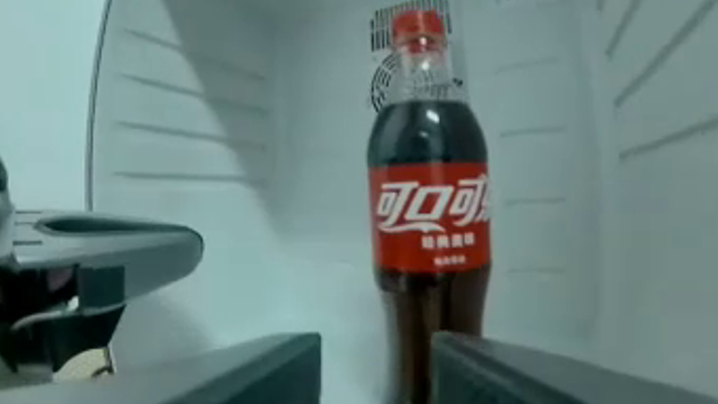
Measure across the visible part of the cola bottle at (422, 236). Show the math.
True span ~ 5.5 cm
Opposite edges: (374, 238), (488, 234)
Apparent span = sqrt((488 - 374)**2 + (238 - 234)**2) = 114 px
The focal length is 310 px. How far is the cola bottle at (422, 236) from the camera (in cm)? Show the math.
Distance = focal length * true span / apparent span = 310 * 5.5 / 114 = 15.0 cm
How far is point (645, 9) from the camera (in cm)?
12.3
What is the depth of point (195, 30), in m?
0.281
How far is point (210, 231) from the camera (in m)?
0.299
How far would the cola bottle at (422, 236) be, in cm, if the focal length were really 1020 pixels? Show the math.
Distance = focal length * true span / apparent span = 1020 * 5.5 / 114 = 49.2 cm
